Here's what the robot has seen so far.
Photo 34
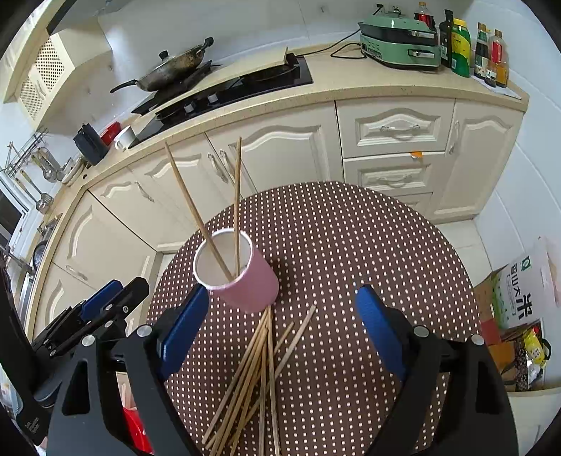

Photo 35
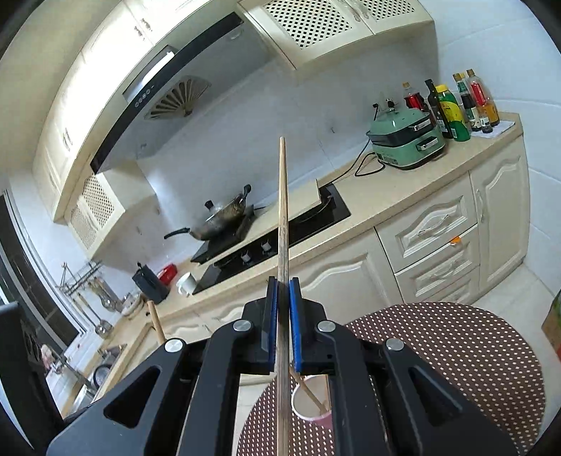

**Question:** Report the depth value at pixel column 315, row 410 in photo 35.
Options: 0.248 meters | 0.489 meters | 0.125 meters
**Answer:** 0.248 meters

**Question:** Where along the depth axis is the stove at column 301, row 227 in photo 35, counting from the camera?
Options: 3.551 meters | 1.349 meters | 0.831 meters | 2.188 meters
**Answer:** 0.831 meters

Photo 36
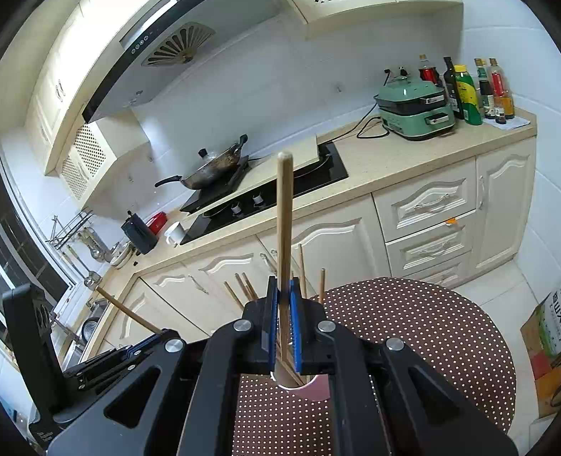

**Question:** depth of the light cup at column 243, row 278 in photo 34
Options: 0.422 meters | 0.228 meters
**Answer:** 0.228 meters

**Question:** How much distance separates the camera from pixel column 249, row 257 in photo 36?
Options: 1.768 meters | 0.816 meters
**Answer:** 0.816 meters

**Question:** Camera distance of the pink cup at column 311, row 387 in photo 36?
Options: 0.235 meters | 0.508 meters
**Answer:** 0.235 meters

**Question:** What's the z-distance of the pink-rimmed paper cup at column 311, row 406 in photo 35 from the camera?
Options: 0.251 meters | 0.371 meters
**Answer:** 0.251 meters

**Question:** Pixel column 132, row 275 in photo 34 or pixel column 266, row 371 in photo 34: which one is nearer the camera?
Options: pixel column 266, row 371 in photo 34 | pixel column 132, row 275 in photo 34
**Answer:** pixel column 266, row 371 in photo 34

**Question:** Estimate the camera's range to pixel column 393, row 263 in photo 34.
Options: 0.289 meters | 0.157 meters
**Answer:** 0.289 meters

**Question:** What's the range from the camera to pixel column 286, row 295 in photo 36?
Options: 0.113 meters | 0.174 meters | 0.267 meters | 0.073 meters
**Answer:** 0.113 meters

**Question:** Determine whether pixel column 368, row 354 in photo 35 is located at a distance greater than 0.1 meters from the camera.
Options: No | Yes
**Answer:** No

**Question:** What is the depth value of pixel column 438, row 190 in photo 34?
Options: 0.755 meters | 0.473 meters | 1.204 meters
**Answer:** 0.755 meters

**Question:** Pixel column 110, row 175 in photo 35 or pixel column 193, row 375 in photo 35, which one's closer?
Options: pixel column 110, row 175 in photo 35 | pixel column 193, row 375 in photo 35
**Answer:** pixel column 193, row 375 in photo 35

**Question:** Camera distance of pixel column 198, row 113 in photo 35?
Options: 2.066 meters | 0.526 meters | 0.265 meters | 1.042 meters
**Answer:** 1.042 meters

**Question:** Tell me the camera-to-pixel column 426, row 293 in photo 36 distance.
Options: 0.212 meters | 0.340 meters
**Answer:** 0.340 meters

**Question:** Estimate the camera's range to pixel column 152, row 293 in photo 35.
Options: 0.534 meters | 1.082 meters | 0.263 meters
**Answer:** 1.082 meters

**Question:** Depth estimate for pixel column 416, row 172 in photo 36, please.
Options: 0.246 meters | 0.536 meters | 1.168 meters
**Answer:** 0.536 meters

